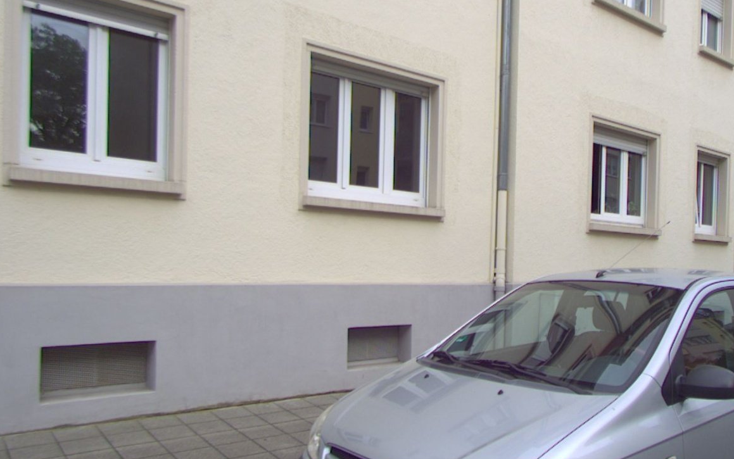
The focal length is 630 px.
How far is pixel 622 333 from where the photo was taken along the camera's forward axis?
402 centimetres

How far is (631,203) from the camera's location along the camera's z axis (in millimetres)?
9614

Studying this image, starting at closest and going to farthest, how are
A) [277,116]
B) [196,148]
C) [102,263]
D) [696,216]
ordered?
[102,263] → [196,148] → [277,116] → [696,216]

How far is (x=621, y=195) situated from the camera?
30.3ft

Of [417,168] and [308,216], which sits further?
[417,168]

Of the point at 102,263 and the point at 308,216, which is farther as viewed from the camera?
the point at 308,216

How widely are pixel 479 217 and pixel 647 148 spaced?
374cm

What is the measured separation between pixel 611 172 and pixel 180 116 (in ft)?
25.9

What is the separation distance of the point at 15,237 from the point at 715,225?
35.0ft

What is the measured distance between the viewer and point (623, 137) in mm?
9175

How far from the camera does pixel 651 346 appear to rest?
459 centimetres

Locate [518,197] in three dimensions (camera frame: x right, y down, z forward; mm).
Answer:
(1889, -381, 7682)

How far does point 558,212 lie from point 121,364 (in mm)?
5430

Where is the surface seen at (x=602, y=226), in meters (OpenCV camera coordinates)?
(3.29, -0.04, 8.51)

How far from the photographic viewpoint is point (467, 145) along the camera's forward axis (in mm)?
7506

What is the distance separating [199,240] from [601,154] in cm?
597

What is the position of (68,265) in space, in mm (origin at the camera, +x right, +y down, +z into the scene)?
(-2285, 278, 5120)

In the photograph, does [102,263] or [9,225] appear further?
[102,263]

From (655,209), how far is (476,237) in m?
3.73

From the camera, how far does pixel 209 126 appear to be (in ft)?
19.0

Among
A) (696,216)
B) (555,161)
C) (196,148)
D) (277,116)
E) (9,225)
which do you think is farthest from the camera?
(696,216)

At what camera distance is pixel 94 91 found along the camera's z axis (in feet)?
18.0

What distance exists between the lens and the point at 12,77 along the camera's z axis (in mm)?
4964
